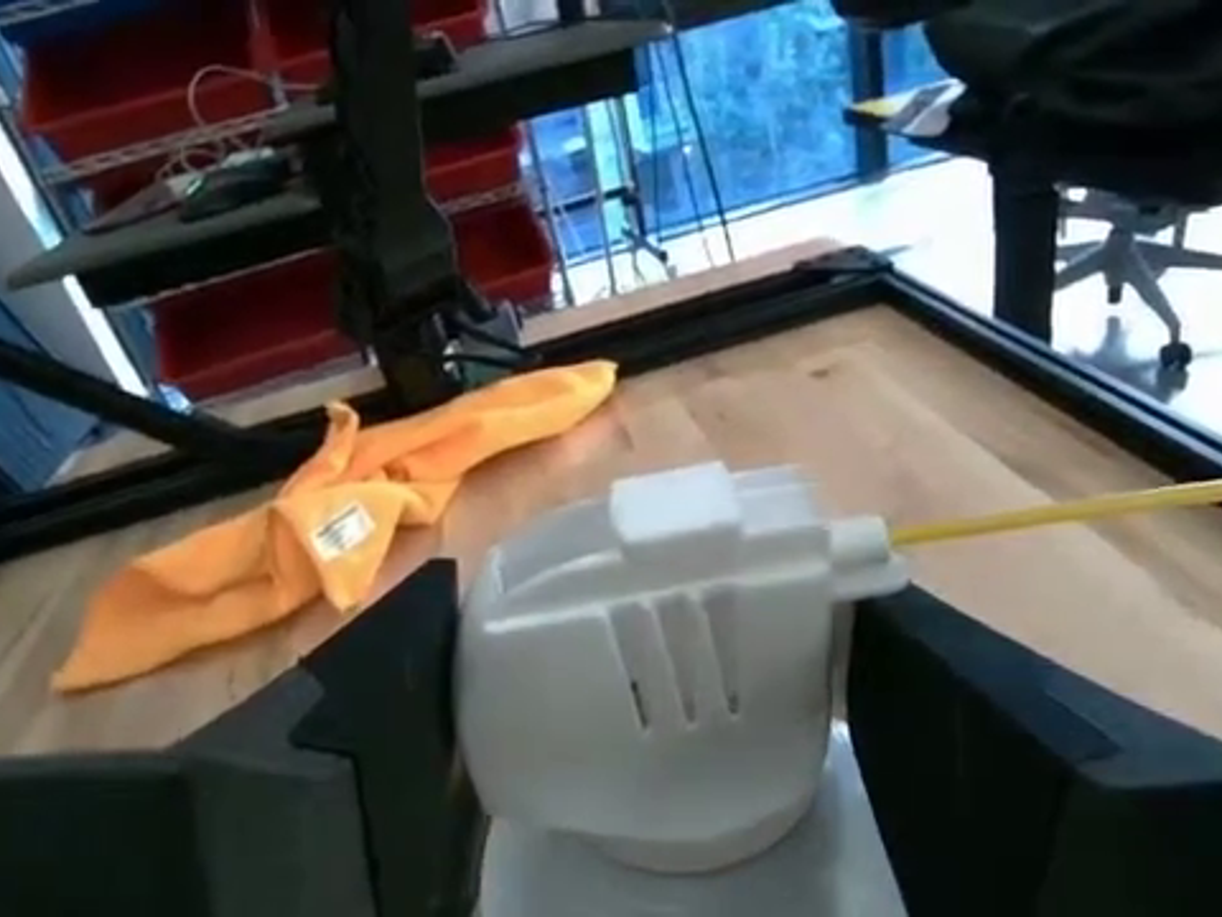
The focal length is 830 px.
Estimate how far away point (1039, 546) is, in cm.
37.6
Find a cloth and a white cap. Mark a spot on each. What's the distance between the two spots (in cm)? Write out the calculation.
Cloth: at (291, 556), depth ≈ 45.8 cm
White cap: at (647, 648), depth ≈ 8.9 cm
Offset across the image ≈ 17.6 cm
Depth offset = 45.8 − 8.9 = 36.9 cm
Straight-line distance = √(offset across the image² + depth offset²) = √(17.6² + 36.9²) = 40.9 cm
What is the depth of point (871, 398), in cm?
52.4
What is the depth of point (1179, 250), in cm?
212.1
